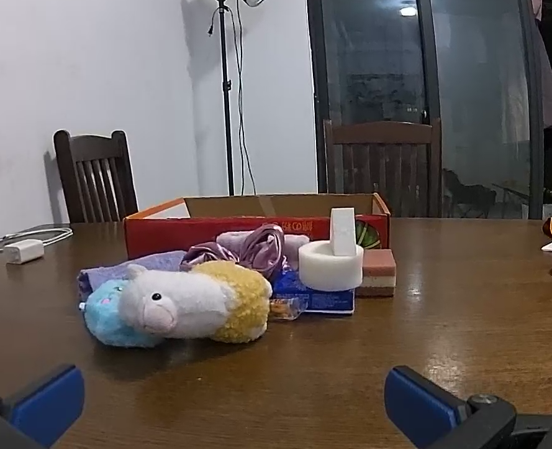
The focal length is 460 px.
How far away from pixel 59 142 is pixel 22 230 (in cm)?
24.5

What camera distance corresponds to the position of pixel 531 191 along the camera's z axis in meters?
2.15

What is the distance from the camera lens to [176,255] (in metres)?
0.53

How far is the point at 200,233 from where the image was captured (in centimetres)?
54.6

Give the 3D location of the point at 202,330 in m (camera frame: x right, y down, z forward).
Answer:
(-0.053, 0.076, 0.325)

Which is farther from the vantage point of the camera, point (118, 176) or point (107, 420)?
point (118, 176)

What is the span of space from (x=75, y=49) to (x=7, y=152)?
1.466ft

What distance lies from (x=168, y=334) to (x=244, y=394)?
0.07m

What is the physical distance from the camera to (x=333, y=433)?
0.768 feet

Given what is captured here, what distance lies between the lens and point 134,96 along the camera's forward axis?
1604 millimetres

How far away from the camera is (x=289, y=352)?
13.34 inches

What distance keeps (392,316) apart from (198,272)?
7.01 inches

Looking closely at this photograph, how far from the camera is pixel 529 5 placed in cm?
196.6

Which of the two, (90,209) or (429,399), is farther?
(90,209)

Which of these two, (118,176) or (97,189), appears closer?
(97,189)

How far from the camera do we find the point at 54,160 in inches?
44.36

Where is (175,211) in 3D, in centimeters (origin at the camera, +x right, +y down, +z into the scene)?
(-16.0, -2.2, 72.5)
